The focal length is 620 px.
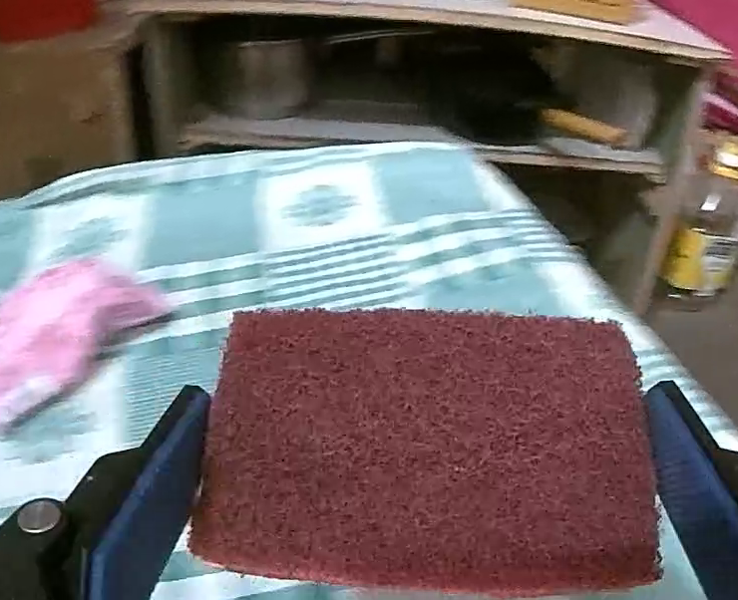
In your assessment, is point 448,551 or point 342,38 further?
point 342,38

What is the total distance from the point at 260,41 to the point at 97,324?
2.058 ft

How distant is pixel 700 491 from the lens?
82 mm

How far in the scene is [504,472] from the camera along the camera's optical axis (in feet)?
0.341

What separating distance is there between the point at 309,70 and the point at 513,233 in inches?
22.76

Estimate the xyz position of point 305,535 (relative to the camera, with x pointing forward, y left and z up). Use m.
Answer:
(0.101, 0.011, -0.041)

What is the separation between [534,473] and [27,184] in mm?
761

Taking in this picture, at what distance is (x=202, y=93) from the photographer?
2.830 feet

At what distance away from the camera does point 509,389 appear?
113 millimetres

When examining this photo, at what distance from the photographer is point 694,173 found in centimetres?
104.9

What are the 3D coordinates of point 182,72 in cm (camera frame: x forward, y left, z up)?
(78.7, 26.5, 30.8)

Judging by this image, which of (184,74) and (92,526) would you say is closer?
(92,526)

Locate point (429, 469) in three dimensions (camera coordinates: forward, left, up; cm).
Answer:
(10.6, -1.0, -3.0)

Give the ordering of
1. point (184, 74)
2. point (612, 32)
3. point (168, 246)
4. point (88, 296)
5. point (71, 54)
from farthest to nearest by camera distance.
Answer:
1. point (184, 74)
2. point (612, 32)
3. point (71, 54)
4. point (168, 246)
5. point (88, 296)

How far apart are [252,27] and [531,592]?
862 millimetres

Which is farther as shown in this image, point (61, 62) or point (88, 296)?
point (61, 62)

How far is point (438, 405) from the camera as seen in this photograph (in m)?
0.113

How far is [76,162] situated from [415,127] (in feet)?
1.538

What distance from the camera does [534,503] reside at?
3.95 inches

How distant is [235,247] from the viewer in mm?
378

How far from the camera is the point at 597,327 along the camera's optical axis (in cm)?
12.0

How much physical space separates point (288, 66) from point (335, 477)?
81.4cm

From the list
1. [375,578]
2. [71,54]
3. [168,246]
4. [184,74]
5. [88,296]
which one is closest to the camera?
[375,578]
